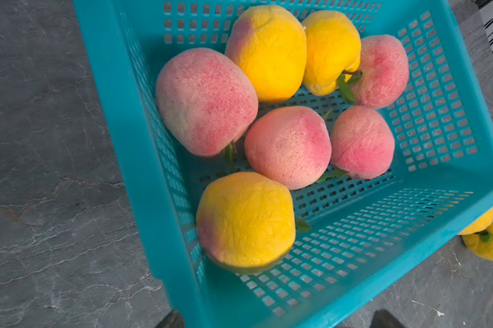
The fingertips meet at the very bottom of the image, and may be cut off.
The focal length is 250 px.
need to line up on the teal basket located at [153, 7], how much each way
Answer in inches. Digits only. Use signs: + is left and down.
Answer: (+3.7, -4.5)
need to line the fingers up with the pink peach located at [207, 97], which way, left or right?
Answer: left
In the eye-in-hand camera, how far vertically is the pink peach located at [207, 97] from the gripper's approach line? Answer in inches. Digits only. Positive means down.
Answer: -2.4
Tool tip moves 3 in along its heading. Still short of the teal basket afterwards? Return a boolean.
Answer: true
Tell me the distance from the camera to the pink peach located at [207, 97]. Answer in inches. Digits only.
Answer: 6.4
